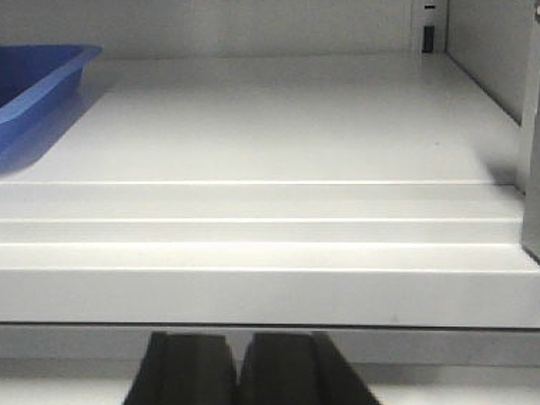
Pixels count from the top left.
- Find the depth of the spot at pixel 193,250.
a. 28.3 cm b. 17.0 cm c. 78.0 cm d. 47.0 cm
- a
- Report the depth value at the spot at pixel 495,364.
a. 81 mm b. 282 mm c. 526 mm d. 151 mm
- b
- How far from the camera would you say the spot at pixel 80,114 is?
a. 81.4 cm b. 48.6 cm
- b
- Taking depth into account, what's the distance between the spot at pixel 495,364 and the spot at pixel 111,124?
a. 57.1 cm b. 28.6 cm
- b
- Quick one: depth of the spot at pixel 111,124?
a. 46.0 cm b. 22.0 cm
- a
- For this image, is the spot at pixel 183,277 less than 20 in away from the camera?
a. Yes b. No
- a
